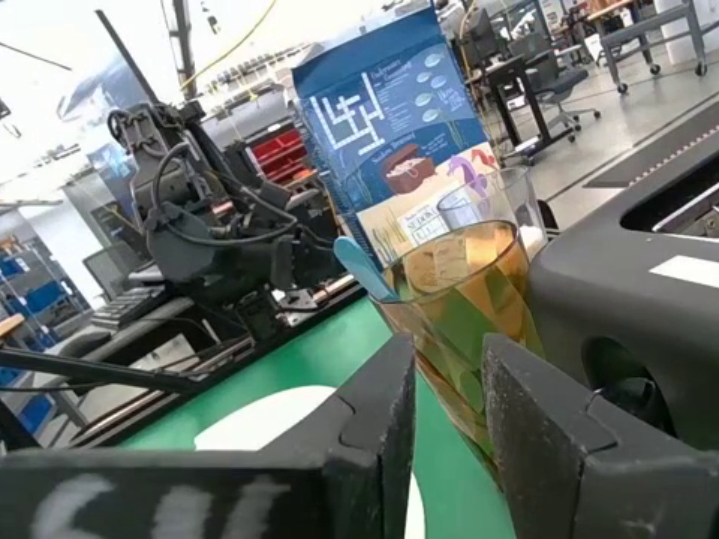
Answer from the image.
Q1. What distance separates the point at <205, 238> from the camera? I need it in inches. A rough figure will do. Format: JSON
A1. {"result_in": 21}

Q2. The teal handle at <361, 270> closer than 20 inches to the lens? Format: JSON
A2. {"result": true}

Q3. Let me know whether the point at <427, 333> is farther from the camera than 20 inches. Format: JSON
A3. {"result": false}

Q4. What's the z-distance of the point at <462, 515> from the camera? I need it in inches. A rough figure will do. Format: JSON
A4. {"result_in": 12}

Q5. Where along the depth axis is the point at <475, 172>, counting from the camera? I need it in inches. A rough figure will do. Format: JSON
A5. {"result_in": 20}

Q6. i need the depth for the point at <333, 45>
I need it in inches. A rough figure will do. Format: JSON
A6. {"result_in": 20}

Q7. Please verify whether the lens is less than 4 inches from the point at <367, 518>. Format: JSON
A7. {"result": true}

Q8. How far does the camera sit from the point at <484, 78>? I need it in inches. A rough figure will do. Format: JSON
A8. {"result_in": 155}

